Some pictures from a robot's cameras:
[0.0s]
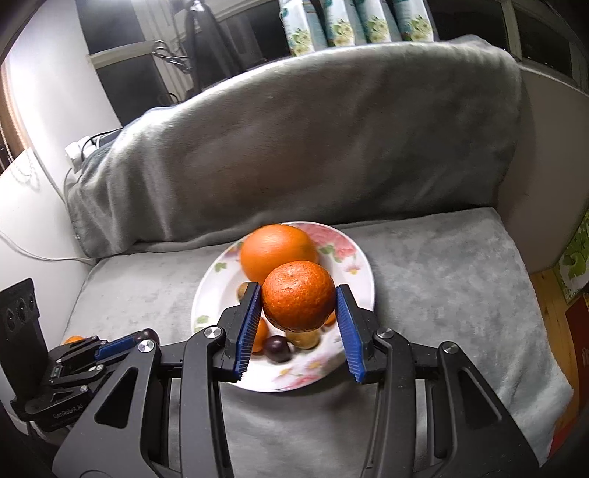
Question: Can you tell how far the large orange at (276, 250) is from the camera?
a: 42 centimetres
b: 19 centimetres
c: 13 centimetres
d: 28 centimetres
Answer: b

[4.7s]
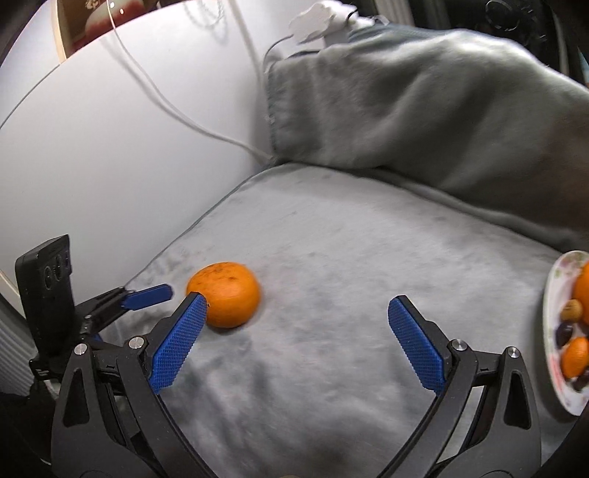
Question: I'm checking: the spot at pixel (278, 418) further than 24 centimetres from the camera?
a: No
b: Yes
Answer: a

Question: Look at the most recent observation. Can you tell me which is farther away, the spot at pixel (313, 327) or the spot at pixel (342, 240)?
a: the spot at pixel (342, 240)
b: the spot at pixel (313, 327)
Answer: a

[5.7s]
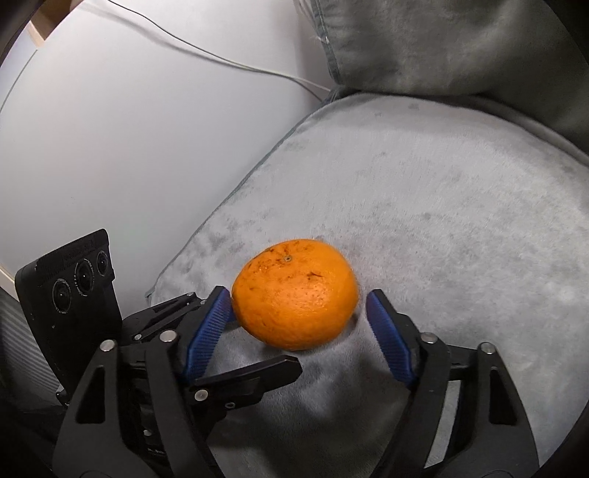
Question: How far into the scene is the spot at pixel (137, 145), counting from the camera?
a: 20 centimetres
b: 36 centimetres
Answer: a

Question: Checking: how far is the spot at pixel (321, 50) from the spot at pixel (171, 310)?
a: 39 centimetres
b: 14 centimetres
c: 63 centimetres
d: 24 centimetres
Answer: a

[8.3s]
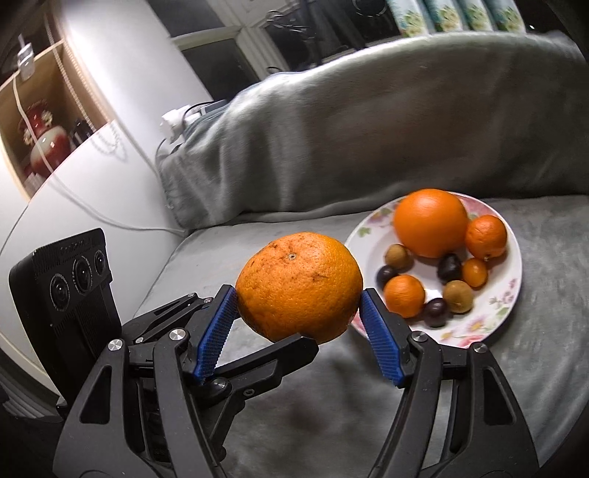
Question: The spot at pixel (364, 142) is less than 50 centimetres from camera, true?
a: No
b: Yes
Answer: b

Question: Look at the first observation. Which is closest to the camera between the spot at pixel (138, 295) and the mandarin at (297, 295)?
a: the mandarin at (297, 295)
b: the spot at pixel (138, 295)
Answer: a

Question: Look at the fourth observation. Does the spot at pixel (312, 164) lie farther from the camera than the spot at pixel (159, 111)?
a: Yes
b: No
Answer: b

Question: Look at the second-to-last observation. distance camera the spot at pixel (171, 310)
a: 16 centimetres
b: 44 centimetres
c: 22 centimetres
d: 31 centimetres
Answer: a

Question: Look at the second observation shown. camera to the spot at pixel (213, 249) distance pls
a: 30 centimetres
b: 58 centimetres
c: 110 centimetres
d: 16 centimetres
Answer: a

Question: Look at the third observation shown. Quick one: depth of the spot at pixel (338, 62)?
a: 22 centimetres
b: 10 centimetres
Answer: a

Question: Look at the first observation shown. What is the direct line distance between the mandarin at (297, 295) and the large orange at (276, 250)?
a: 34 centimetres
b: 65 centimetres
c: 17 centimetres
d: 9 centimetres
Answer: d

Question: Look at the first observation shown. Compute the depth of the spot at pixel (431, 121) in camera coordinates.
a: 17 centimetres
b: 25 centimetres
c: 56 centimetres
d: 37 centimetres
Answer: a

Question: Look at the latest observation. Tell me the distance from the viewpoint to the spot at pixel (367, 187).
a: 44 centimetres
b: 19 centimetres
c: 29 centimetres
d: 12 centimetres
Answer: c

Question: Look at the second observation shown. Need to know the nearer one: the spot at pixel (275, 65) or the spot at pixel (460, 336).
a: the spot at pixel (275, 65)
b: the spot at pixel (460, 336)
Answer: b

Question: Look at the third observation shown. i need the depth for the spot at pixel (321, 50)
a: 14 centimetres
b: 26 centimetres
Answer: b

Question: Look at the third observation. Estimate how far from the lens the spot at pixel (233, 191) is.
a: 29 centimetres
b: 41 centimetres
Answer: a

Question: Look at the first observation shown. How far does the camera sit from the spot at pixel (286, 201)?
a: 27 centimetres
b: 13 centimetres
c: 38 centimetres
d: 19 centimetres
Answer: a

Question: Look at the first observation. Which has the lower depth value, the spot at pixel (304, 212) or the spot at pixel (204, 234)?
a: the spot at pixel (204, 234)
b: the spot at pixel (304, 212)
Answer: b

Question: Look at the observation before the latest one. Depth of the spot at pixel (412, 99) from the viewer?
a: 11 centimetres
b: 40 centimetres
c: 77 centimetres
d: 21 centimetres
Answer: d

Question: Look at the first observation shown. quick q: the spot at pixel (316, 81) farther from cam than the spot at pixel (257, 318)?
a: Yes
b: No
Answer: a

